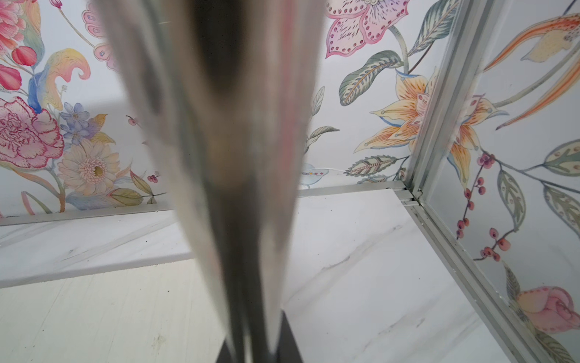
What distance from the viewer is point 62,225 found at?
43.2 centimetres

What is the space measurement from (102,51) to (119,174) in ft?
0.724

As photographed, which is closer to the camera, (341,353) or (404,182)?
(341,353)

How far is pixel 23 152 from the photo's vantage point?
408 mm

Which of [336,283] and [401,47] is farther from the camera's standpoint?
[401,47]

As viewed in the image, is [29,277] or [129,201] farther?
[129,201]

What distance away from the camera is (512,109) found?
364mm

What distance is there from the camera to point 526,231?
361mm

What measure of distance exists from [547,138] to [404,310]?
0.249 m

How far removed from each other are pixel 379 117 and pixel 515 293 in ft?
0.994

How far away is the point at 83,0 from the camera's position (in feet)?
1.015

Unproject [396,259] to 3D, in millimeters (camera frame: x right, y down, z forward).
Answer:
(152, 106, 390)

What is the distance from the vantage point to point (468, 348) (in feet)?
1.004

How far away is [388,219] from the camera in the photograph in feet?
1.474

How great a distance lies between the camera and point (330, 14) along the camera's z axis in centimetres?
37.1

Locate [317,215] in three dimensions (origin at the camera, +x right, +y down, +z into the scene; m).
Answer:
(0.046, 0.057, 0.455)

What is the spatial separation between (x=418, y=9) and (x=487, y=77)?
0.134 meters

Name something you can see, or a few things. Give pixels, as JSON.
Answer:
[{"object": "leg", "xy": [236, 161]}]
